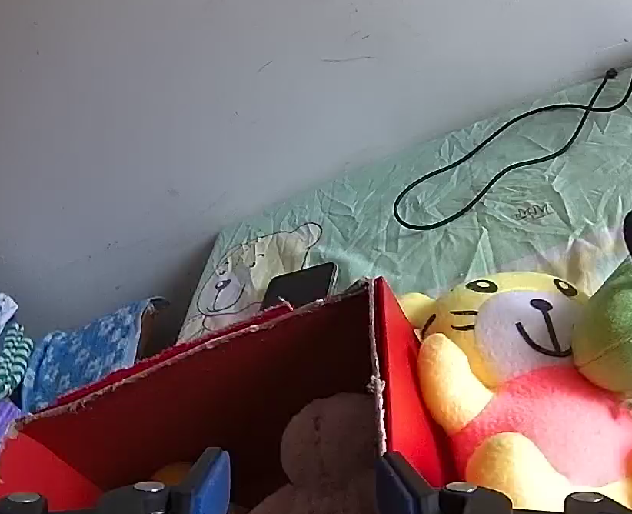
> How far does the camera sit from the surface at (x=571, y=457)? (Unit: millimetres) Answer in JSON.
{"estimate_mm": 215}
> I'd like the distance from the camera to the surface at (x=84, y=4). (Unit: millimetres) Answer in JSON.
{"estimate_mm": 571}
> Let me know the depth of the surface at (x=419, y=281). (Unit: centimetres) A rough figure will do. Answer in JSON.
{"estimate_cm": 47}
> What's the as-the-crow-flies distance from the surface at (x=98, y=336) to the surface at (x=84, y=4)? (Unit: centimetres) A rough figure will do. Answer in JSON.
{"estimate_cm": 42}
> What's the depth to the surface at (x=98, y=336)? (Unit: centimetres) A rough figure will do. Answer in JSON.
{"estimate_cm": 72}
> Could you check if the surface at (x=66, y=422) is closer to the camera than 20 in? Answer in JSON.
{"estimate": true}
